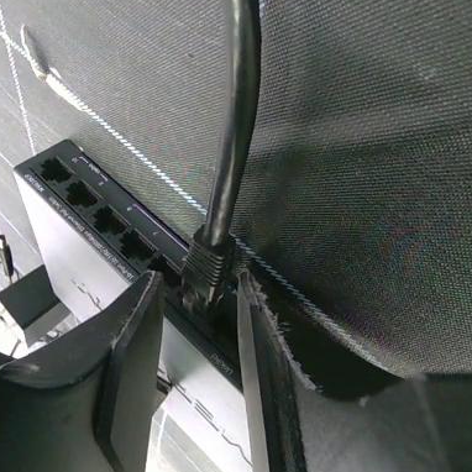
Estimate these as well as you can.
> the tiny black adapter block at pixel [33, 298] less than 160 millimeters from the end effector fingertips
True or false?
false
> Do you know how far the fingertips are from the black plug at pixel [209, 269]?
Roughly 0.015 meters.
